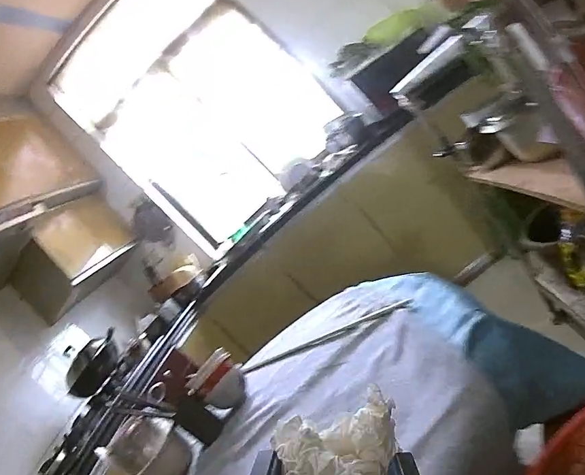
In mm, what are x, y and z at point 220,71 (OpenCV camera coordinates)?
(-419, -982, 2286)

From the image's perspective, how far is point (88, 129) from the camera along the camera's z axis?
236.4 cm

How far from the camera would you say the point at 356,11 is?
2.087 m

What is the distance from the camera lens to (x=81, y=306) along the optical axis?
2103mm

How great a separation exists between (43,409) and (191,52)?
2012 mm

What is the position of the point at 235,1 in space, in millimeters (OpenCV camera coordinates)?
(-344, -1395, 2135)

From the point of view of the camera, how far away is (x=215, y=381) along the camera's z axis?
81.1 centimetres

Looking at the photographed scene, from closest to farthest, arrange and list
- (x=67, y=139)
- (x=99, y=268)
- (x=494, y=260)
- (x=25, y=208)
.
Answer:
(x=25, y=208), (x=494, y=260), (x=99, y=268), (x=67, y=139)

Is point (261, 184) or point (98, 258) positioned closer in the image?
point (98, 258)

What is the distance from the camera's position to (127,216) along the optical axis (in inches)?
96.40

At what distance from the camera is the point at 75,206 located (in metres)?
2.159

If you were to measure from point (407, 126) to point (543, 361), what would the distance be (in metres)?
1.362

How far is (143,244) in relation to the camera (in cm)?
247.0

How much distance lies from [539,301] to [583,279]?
572mm

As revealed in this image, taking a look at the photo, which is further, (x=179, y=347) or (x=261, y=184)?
(x=261, y=184)

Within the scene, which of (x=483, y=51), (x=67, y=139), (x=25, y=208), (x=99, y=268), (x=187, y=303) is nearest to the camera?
(x=483, y=51)

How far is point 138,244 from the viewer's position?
2.454m

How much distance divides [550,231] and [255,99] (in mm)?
1763

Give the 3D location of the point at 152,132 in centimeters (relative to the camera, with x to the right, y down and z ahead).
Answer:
(-83.5, -67.1, 239.7)

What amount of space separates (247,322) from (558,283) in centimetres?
136.0

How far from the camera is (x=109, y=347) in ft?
4.997

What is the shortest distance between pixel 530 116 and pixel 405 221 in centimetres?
105.8
